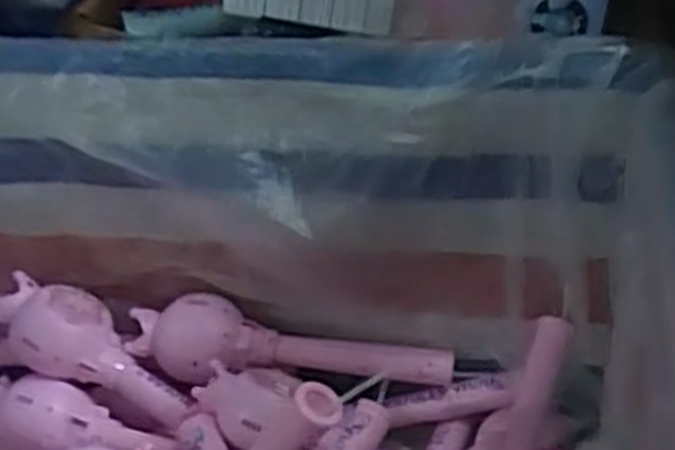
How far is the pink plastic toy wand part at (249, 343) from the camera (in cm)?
90.4
